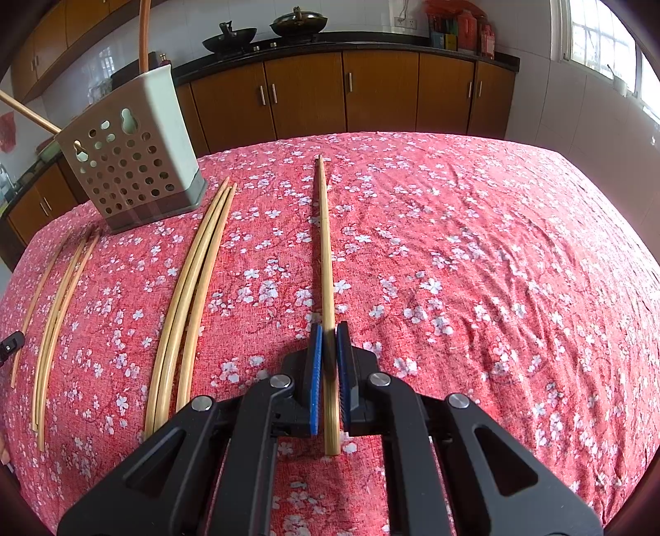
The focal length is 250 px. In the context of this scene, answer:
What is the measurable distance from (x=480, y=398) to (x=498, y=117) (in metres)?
1.89

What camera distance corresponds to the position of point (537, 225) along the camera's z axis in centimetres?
17.9

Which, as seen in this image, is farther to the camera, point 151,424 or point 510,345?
point 510,345

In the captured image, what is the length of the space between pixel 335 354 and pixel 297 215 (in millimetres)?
123

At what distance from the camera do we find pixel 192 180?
21.7cm

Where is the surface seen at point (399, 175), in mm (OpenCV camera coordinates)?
(70, -92, 236)

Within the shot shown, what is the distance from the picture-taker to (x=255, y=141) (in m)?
1.22

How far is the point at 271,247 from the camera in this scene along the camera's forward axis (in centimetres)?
18.0

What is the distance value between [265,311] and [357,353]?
6.9 cm

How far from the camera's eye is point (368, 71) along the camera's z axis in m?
1.00

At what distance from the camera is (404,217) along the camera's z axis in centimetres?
19.3

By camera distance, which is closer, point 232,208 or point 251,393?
point 251,393

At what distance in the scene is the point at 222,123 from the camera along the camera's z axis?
1.09 metres

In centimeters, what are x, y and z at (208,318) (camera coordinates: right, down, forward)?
(-7.5, 3.1, 14.4)

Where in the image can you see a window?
[602, 37]

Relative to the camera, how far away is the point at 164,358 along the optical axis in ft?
0.40

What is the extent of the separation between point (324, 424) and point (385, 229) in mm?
139

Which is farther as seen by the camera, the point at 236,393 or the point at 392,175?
the point at 392,175
